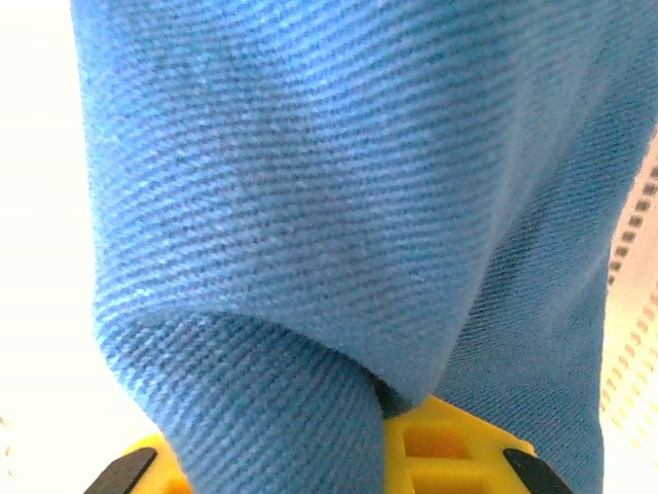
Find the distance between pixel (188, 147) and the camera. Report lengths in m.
0.053

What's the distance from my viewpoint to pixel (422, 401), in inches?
2.7

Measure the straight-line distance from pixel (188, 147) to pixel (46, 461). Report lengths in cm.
42.3

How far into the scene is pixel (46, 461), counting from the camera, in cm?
35.0

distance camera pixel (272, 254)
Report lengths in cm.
5.4

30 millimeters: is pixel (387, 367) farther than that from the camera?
Yes

